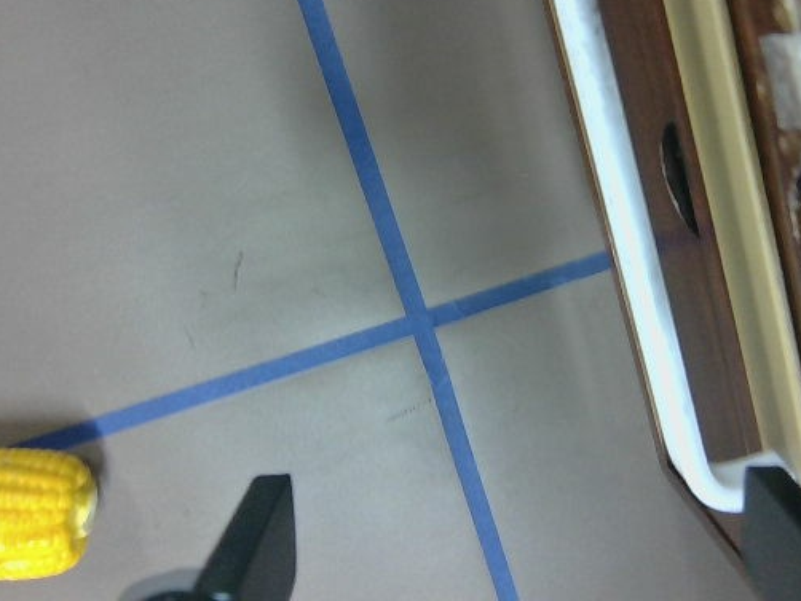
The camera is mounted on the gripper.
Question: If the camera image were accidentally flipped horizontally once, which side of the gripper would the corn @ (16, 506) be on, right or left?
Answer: right

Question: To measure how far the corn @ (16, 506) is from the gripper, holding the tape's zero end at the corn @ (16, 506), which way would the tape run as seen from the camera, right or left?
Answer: right

